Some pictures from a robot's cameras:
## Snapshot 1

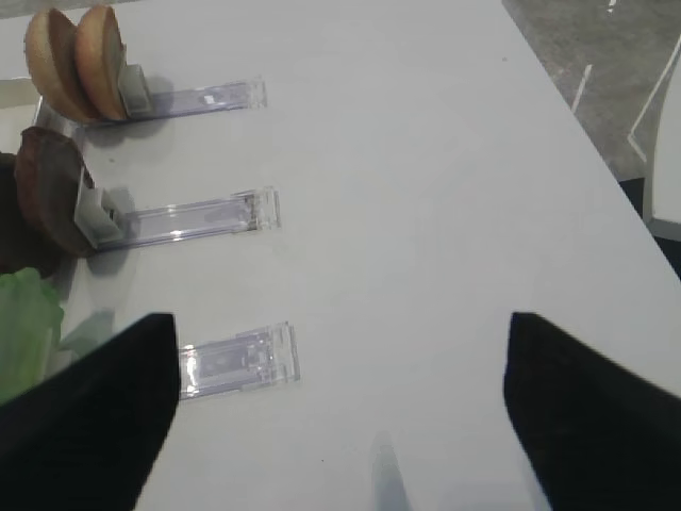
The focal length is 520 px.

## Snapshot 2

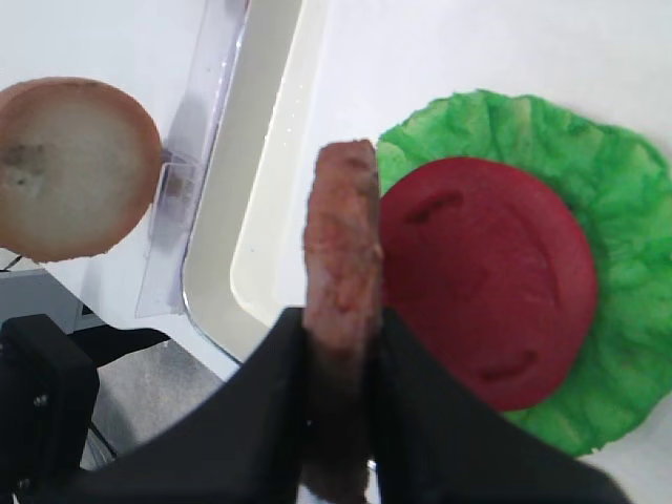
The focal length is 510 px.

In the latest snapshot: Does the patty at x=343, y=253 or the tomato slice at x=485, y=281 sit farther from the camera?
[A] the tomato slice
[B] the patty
A

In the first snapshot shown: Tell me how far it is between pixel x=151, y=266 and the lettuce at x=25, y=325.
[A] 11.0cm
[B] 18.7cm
A

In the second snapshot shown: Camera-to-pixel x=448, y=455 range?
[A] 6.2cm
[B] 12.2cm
A

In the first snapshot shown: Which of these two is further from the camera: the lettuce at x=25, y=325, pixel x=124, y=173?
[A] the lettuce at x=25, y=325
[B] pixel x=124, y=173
B

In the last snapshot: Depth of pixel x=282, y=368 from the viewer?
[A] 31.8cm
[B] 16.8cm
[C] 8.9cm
C

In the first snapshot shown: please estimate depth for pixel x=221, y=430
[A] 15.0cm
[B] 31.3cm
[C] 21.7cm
B

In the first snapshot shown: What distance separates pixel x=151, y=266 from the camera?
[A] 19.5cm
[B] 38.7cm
B

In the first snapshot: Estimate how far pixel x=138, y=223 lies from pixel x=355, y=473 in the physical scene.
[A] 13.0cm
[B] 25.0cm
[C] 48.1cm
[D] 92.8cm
B

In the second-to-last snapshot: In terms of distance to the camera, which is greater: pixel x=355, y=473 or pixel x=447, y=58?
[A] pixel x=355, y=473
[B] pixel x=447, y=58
B

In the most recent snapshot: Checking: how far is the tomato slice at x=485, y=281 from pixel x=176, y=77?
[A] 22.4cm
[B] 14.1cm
A

